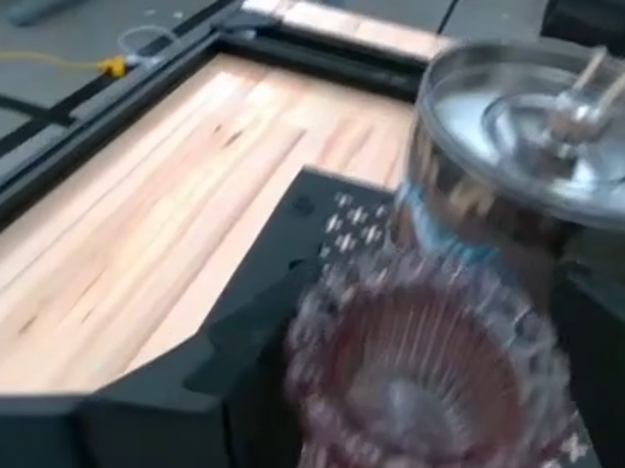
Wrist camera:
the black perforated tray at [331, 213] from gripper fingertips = 0.121 metres
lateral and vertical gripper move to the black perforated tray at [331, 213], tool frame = left: 0.035 metres, down: 0.029 metres
